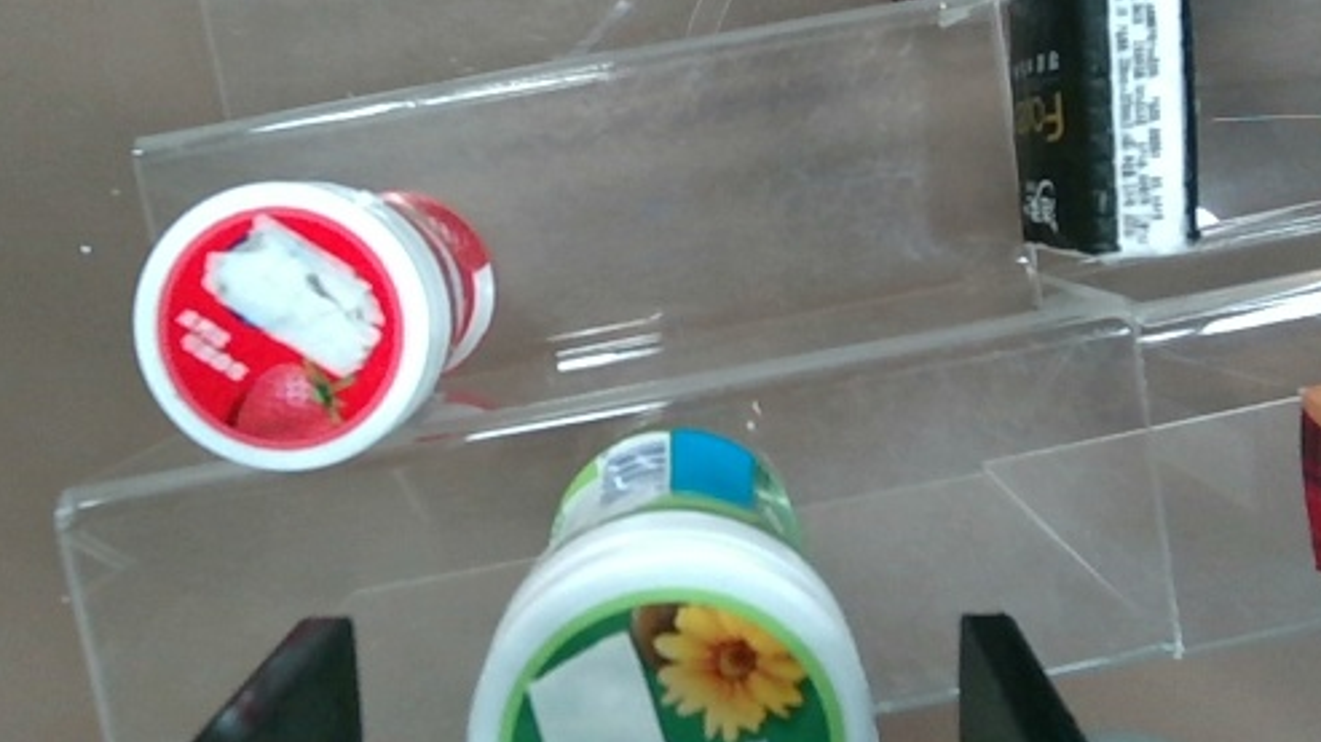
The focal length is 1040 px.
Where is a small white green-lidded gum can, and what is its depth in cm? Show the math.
Pixel: (671, 716)
Opposite edges: (480, 672), (864, 672)
Size in the image = 864 - 480 = 384 px
Real size ≈ 5.0 cm
Depth = focal length · real size / size in the image = 1040 · 5.0 / 384 = 13.5 cm
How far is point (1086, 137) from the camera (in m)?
0.226
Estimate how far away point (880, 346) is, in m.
0.222
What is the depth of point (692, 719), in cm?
13.3
